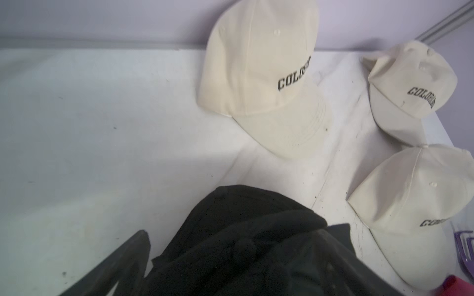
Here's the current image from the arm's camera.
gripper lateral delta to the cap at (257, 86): right: 0.033 m
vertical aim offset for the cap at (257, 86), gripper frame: up: 0.053 m
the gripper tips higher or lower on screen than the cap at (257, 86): lower
